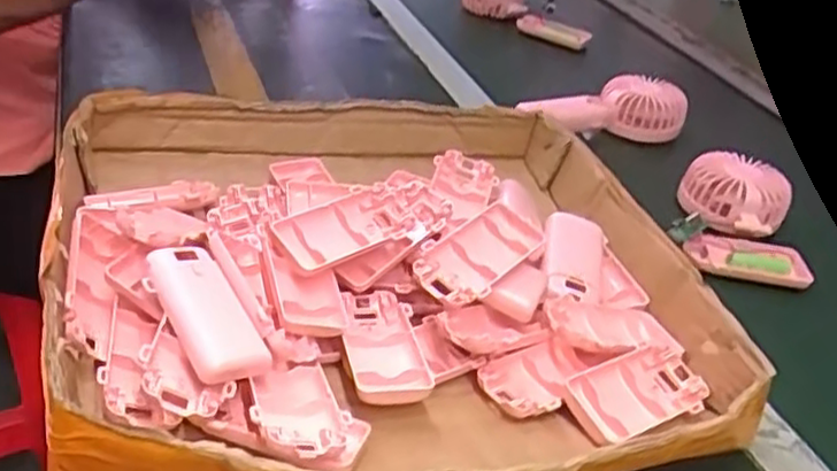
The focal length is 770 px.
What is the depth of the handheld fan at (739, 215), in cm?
63.8
